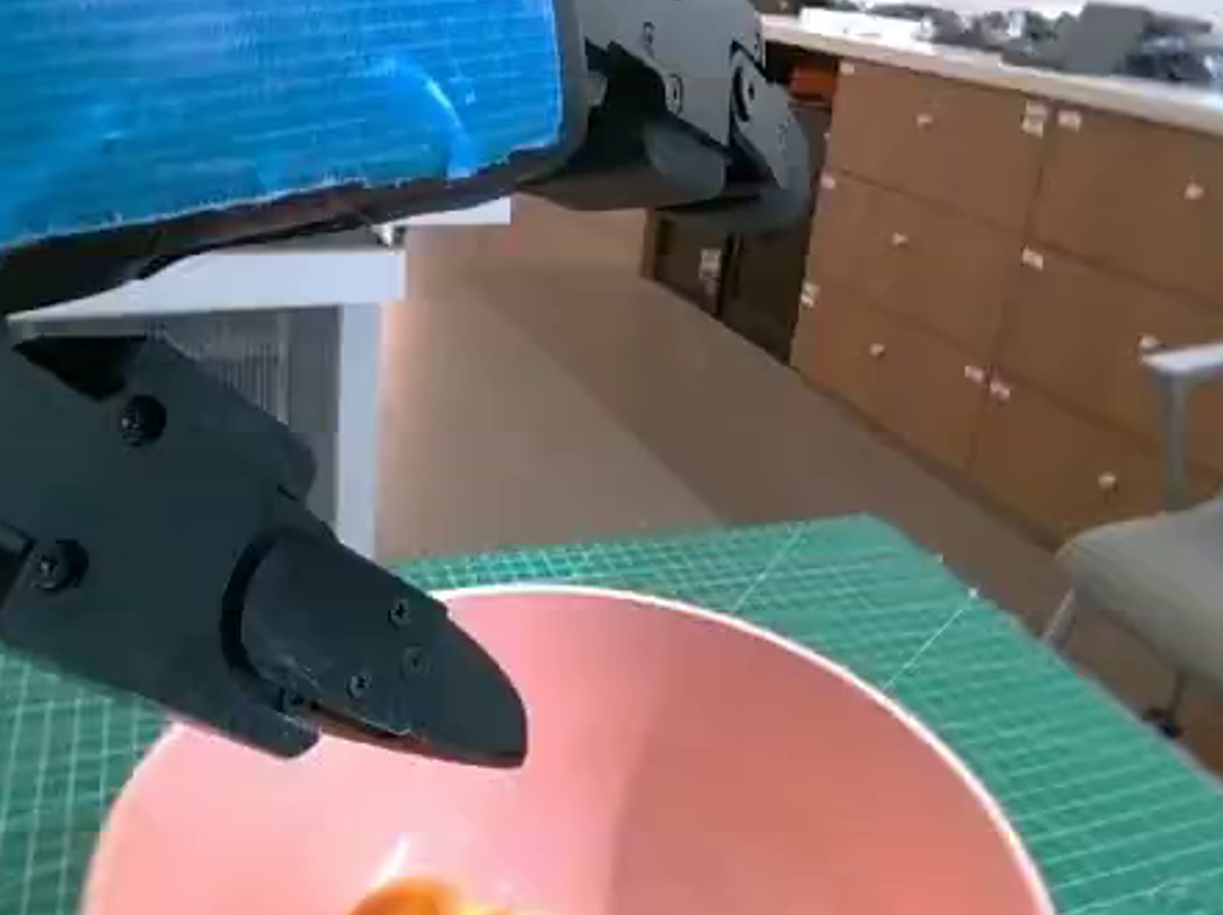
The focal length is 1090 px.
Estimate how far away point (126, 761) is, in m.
0.367
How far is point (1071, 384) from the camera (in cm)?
190.2
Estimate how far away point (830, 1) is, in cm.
287.7
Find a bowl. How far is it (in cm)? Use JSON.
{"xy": [727, 813], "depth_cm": 29.8}
